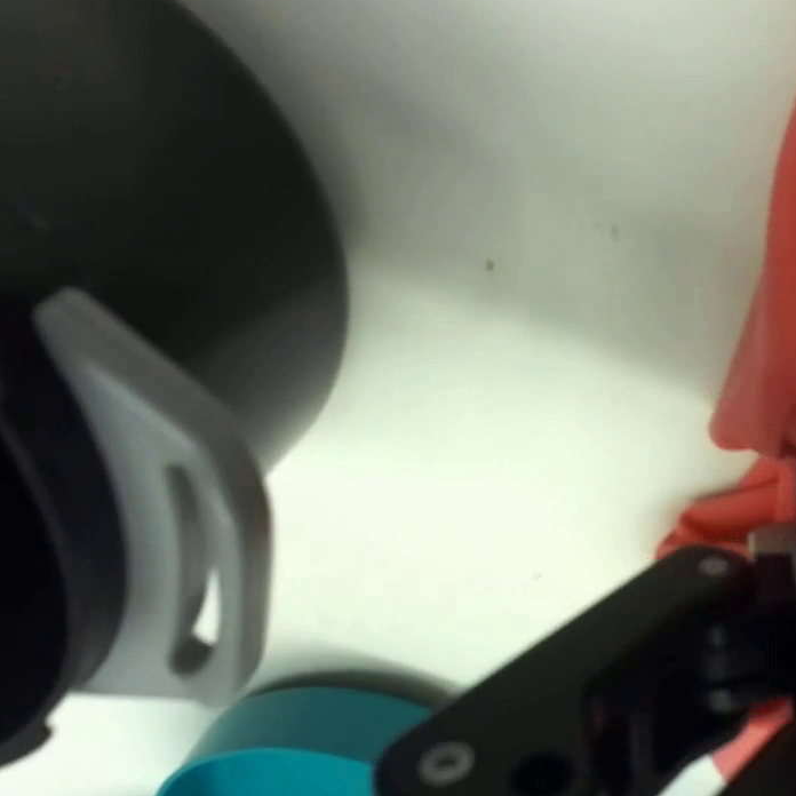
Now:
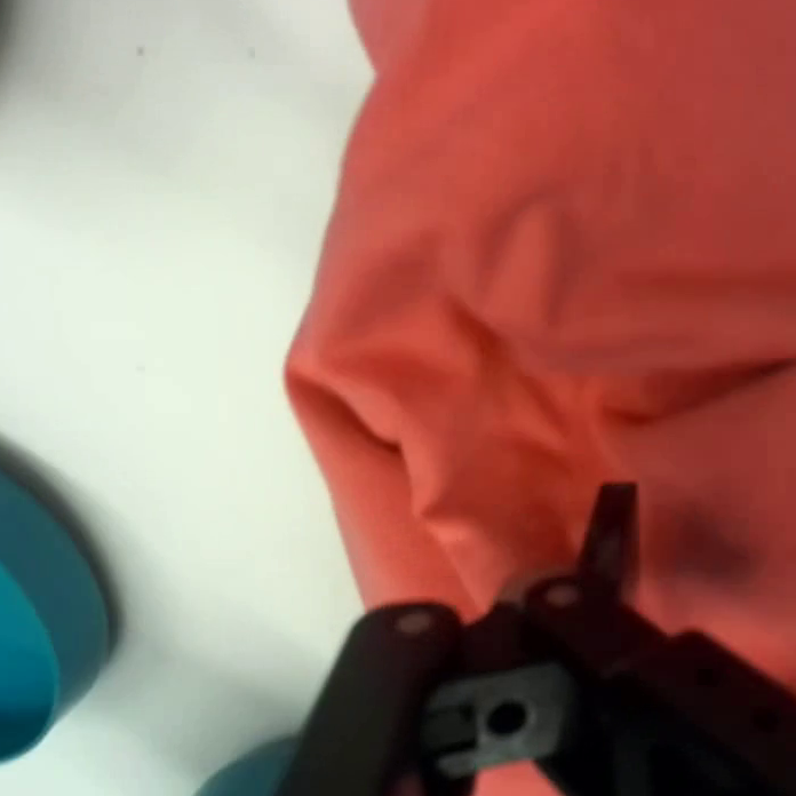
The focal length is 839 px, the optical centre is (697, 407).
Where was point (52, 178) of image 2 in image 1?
[415, 423]
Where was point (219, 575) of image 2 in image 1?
hidden
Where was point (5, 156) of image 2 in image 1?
[363, 414]
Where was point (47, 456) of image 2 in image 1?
[455, 678]
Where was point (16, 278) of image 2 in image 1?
[396, 526]
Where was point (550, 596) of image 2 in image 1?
on the gripper
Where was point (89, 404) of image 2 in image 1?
[490, 622]
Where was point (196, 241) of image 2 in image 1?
[578, 445]
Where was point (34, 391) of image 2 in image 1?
[432, 623]
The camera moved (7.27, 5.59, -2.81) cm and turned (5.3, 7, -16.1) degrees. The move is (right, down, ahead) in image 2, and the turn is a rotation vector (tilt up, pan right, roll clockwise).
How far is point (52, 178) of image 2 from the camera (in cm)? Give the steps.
In image 1: (415, 423)
Lens distortion: small
With the camera's turn undone = (415, 423) rotated by (-5.3, -7, 16.1) degrees = (292, 405)
Parallax in x = 292 - 52 = 240 px
Pixels from centre = 292 - 697 = -405 px
Depth = (focal length * move right - pixels from centre * move ahead) / parallax = (839 * 7.27 - (-405) * (-2.81)) / 240 = (6099.53 - 1138.05) / 240 = 4961.48 / 240 = 20.7 cm
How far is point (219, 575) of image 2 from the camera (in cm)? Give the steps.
In image 1: hidden, so can't triangulate
Depth by eye: about 25.6 cm
